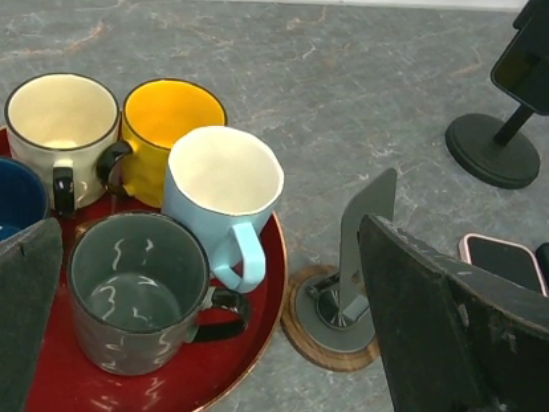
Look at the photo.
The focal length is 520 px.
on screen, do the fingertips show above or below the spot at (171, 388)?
above

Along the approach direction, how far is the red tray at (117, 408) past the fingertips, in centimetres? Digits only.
1.6

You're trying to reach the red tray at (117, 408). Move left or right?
left

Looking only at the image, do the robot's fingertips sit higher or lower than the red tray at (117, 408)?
higher

